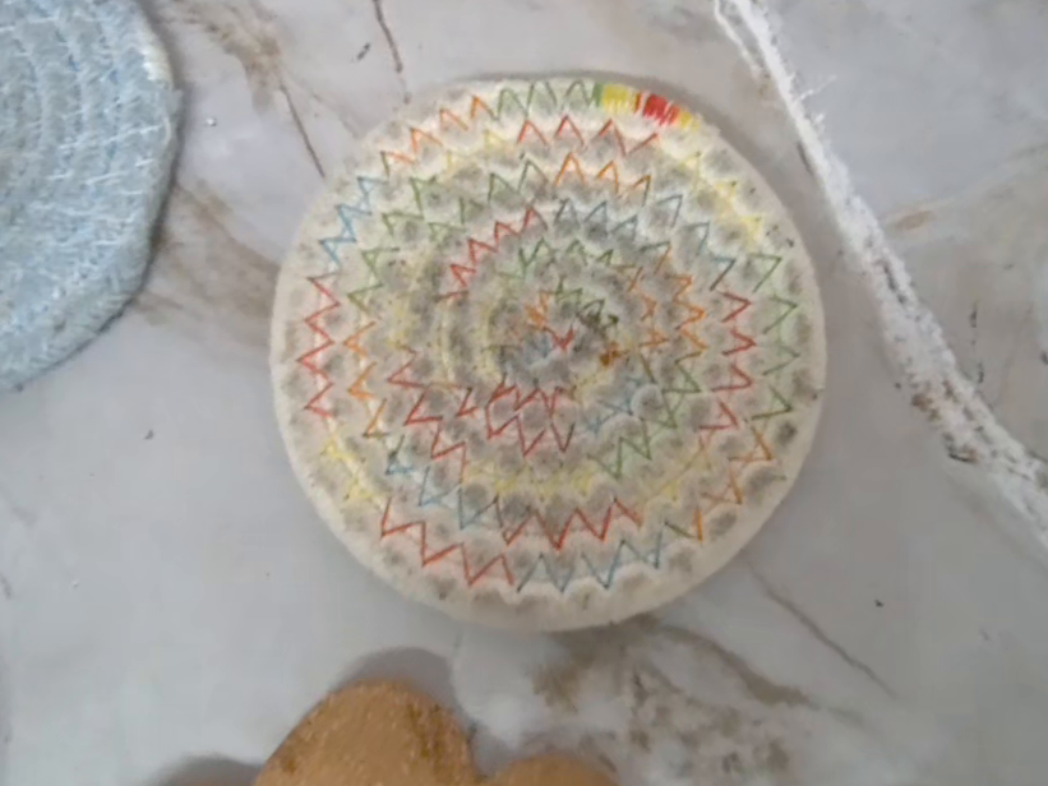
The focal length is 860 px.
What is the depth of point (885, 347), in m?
0.170
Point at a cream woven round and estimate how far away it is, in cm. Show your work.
Position in the image: (543, 351)
Edges: (531, 76), (564, 630)
Size in pixels = √((564 − 531)² + (630 − 76)²) = 555 px
True size ≈ 10.6 cm
Distance = focal length × true size ÷ size in pixels = 860 × 10.6 ÷ 555 = 16.4 cm
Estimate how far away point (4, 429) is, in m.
0.171
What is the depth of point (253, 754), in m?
0.157
